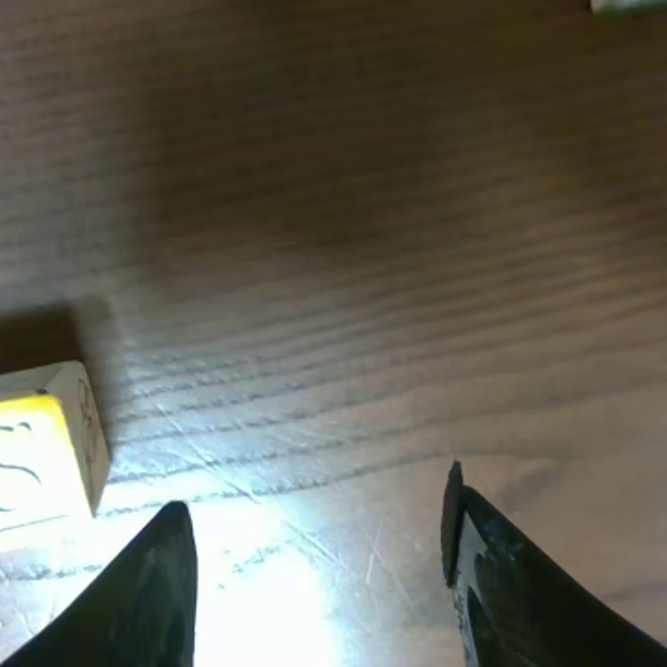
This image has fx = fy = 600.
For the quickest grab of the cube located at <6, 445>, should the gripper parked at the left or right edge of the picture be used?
left
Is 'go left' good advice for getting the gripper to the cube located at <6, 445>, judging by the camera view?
yes
